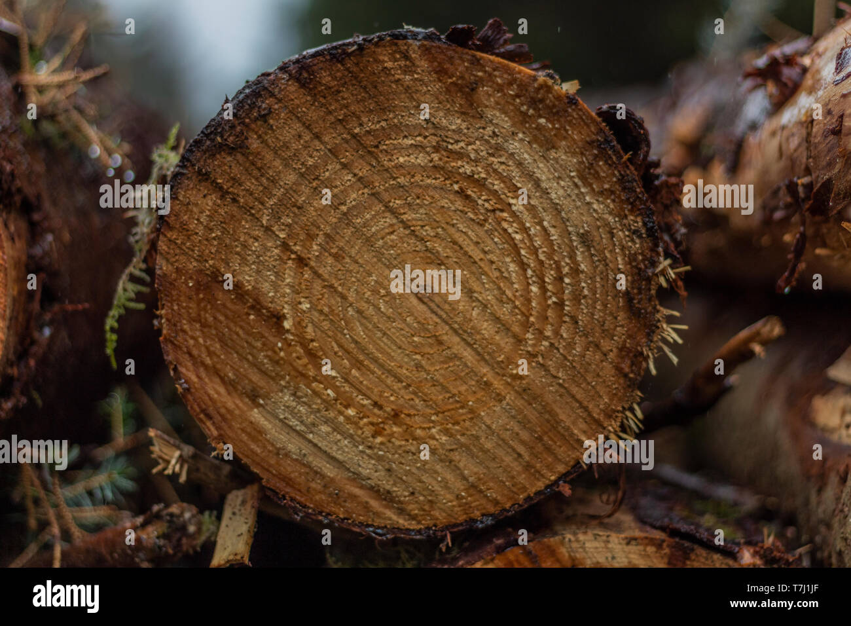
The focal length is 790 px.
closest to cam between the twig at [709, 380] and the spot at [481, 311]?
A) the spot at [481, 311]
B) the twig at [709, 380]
A
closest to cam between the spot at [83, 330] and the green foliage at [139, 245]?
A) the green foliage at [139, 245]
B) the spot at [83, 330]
A
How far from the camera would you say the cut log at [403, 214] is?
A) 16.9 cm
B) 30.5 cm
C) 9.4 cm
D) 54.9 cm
B
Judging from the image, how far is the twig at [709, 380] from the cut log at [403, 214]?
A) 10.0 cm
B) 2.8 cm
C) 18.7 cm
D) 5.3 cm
C
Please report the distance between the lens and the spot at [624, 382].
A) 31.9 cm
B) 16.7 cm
A
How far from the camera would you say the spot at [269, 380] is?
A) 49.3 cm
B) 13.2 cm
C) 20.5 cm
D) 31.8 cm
D
